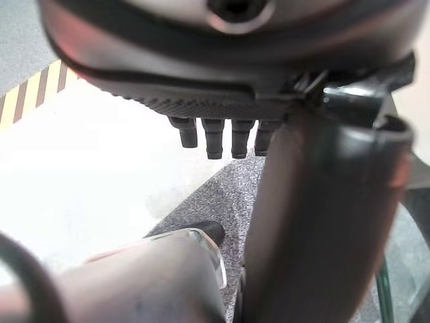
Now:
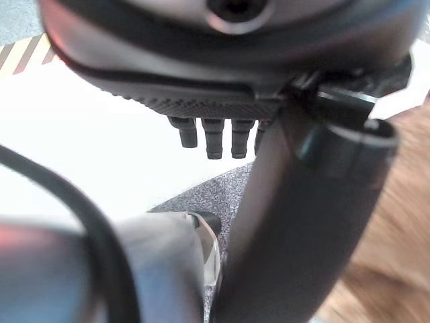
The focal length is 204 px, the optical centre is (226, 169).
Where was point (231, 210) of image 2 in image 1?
[229, 208]
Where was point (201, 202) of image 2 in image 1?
[198, 209]
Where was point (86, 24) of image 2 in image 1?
on the gripper
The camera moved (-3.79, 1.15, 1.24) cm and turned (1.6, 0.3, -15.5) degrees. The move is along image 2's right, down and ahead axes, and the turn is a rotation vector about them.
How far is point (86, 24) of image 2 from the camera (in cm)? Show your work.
Match in image 1: it moves with the camera, so can't triangulate
Depth by eye ≈ 5.0 cm
